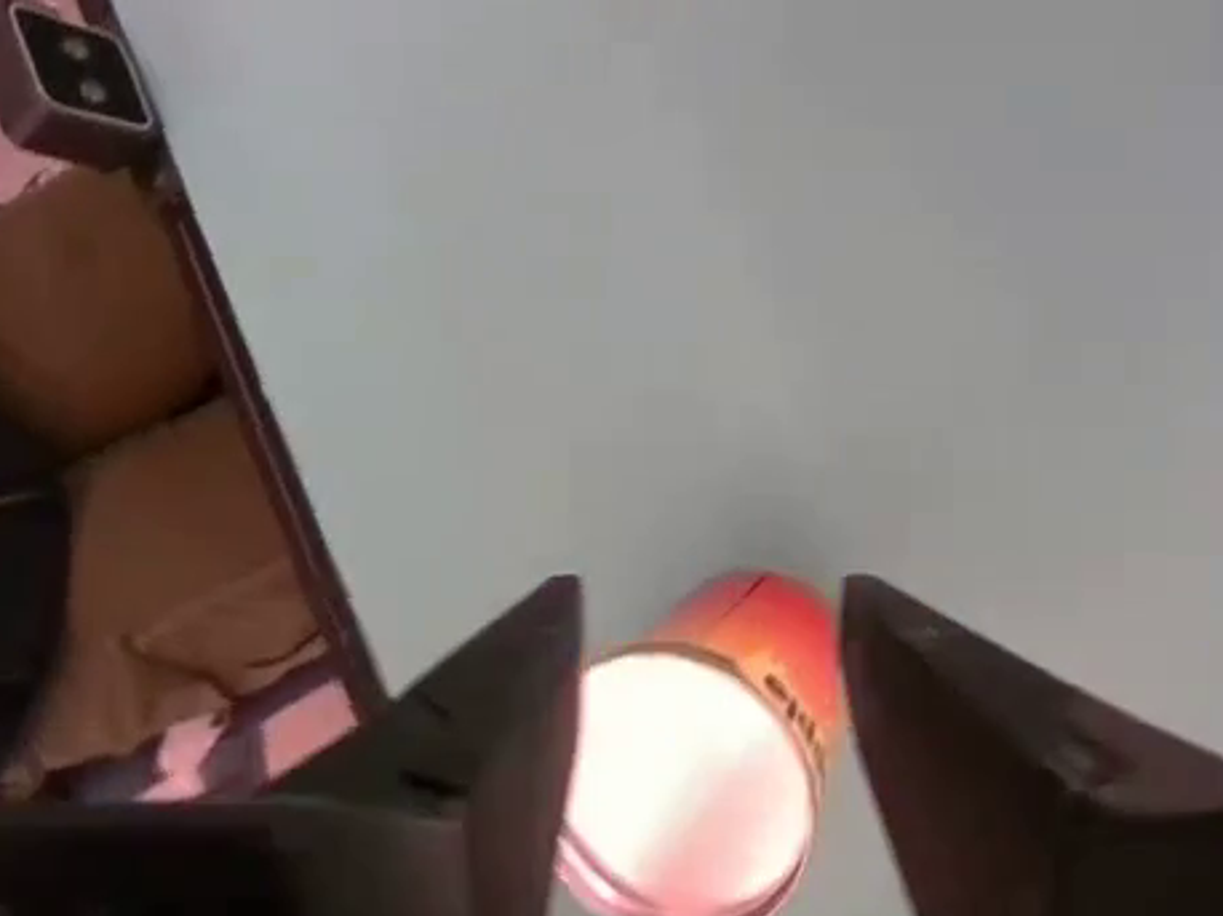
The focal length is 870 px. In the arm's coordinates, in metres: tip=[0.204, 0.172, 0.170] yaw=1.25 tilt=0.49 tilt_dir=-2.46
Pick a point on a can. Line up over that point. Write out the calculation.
Can: pixel (711, 725)
Going straight down, the gripper lands at: (919, 486)
Gap right in the picture ≈ -0.031 m
Gap up in the picture ≈ -0.046 m
Picture right, in the arm's axes = (cos(yaw), sin(yaw)) = (cos(1.25), sin(1.25)) = (0.315, 0.949)
Picture up, in the arm's axes = (-sin(yaw), cos(yaw)) = (-0.949, 0.315)
Move = gap right × picture right + gap up × picture up = -0.031 × (0.315, 0.949) + (-0.046) × (-0.949, 0.315) = (0.034, -0.044) m
Goal = tip + move = (0.204, 0.172) + (0.034, -0.044) = (0.238, 0.128) m
Length of the move = √(0.034² + (-0.044)²) = 0.056 m
Already lined up (within 0.02 m)? 0.056 ≥ 0.02, so no
